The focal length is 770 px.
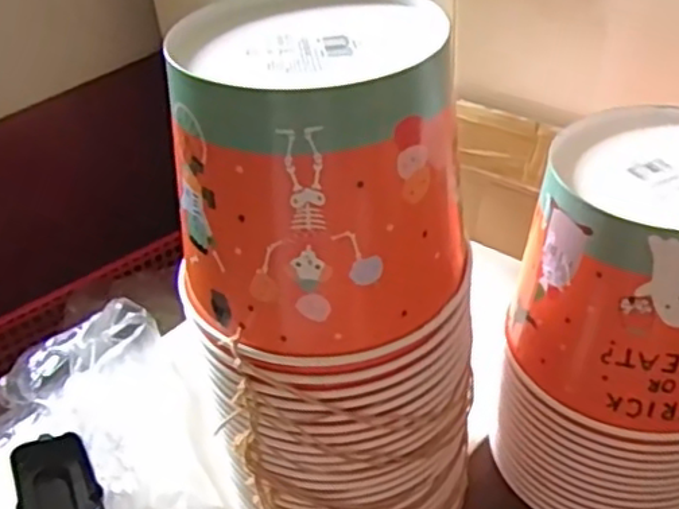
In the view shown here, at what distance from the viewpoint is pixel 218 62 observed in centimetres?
36.1

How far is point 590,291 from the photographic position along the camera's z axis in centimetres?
41.7

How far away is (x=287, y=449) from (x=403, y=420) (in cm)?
6.5

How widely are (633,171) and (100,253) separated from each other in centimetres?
119.4

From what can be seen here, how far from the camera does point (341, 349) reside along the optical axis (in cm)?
37.7

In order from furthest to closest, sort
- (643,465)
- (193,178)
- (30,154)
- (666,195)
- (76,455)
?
(30,154) > (76,455) > (643,465) > (666,195) > (193,178)

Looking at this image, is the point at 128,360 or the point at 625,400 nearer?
the point at 625,400

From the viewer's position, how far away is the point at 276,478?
0.44 m

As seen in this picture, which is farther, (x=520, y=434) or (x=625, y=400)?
(x=520, y=434)

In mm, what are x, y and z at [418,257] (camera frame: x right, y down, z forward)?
(38, 2, 370)

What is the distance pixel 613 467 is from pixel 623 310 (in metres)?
0.12

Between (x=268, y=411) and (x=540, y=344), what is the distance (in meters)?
0.17

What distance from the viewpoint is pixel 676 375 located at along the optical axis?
419 mm

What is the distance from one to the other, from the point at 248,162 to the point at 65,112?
0.93 metres

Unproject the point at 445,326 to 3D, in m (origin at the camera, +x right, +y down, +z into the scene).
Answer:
(0.057, 0.039, 0.412)

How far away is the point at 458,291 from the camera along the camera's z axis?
0.42 metres

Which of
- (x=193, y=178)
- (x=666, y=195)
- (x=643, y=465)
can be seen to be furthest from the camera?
(x=643, y=465)

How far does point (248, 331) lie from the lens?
38.2 centimetres

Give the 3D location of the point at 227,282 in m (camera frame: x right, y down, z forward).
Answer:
(-0.054, 0.013, 0.374)

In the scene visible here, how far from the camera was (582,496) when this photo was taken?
1.613ft

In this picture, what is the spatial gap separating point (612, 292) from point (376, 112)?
0.544 feet

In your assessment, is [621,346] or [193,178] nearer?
[193,178]

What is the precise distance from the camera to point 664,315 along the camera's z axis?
1.315 feet
